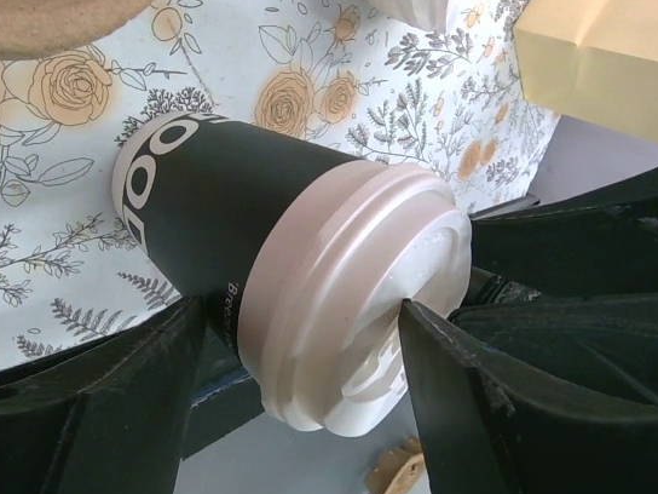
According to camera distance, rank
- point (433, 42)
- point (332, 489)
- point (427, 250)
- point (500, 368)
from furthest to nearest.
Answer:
point (332, 489) → point (433, 42) → point (427, 250) → point (500, 368)

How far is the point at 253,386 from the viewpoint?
342 millimetres

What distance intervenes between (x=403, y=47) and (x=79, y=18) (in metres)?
0.24

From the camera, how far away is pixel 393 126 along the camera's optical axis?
32.6 centimetres

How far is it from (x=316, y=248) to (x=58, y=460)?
0.07 meters

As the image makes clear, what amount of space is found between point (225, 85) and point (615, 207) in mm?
159

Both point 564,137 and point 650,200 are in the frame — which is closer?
point 650,200

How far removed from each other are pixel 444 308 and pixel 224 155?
0.09 m

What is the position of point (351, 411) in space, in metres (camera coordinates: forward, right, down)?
(0.140, 0.007, 0.048)

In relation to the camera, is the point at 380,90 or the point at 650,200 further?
the point at 380,90

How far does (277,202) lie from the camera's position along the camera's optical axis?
0.423ft

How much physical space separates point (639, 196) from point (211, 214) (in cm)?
13.9

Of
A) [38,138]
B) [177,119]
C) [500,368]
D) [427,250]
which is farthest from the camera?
[177,119]

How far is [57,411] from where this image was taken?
6.1 centimetres

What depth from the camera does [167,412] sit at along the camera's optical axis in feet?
0.36

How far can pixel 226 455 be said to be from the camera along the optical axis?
1.194 ft

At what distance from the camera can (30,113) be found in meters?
0.15

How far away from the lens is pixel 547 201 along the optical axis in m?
0.70

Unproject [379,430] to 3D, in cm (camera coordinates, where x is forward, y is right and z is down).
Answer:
(65.4, 6.9, 25.3)

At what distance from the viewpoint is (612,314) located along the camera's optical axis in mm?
135

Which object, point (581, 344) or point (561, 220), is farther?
point (561, 220)

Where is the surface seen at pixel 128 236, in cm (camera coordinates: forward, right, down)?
(20.5, -8.8, -0.5)

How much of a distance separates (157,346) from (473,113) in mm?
372
